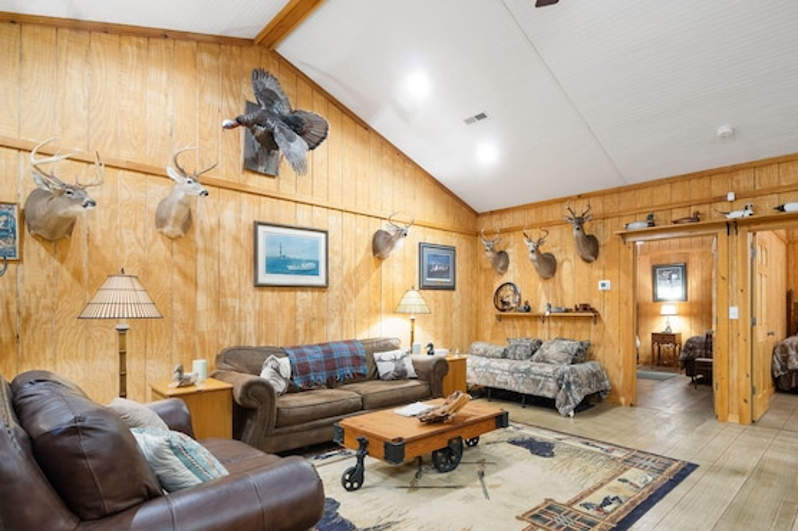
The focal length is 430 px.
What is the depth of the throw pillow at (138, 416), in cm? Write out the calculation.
Endpoints: (107, 405), (169, 429)
Physical span ≈ 31.0 cm
Span in the image = √((169 - 107)² + (429 - 405)²) = 66 px
Depth = focal length × physical span / span in the image = 430 × 31.0 / 66 = 202.0 cm
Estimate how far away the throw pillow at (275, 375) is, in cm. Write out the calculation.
Endpoints: (278, 356), (278, 396)
Physical span ≈ 35.3 cm
Span in the image = 396 - 356 = 40 px
Depth = focal length × physical span / span in the image = 430 × 35.3 / 40 = 379.5 cm
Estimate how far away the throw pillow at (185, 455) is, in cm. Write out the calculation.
Endpoints: (131, 429), (228, 475)
Physical span ≈ 39.3 cm
Span in the image = √((228 - 131)² + (475 - 429)²) = 107 px
Depth = focal length × physical span / span in the image = 430 × 39.3 / 107 = 157.9 cm
